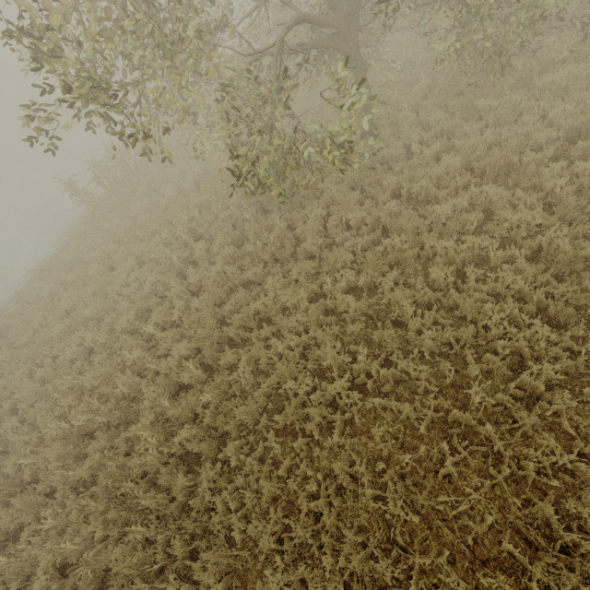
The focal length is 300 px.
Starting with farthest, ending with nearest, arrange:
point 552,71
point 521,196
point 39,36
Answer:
1. point 552,71
2. point 521,196
3. point 39,36

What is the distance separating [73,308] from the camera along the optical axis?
33.1 ft

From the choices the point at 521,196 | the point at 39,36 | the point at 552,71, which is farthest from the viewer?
the point at 552,71

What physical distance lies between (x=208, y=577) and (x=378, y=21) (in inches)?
524

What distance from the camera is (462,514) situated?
389 centimetres

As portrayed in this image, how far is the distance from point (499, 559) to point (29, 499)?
329 inches

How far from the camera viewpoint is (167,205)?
12.2 meters

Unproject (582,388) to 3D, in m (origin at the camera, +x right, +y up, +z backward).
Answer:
(4.03, -1.31, -4.14)

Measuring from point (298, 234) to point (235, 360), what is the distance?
3.64 m

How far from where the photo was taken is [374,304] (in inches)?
241

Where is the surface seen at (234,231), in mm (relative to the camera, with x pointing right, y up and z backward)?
(-1895, 1982, -9258)

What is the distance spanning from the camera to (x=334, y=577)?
382 cm

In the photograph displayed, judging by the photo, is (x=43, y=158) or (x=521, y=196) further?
(x=43, y=158)

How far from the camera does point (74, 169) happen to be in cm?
2298

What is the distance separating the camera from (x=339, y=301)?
6.12 metres

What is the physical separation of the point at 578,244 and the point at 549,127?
3.88 m

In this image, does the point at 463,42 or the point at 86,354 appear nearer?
the point at 463,42

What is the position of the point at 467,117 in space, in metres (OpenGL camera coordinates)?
(4.76, 4.89, -8.12)

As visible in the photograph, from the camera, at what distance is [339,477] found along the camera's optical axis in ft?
14.1

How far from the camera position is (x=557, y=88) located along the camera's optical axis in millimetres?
7531

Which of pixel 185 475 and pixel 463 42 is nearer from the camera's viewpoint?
pixel 185 475

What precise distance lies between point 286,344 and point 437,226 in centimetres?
422

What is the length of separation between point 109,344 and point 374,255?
764 cm
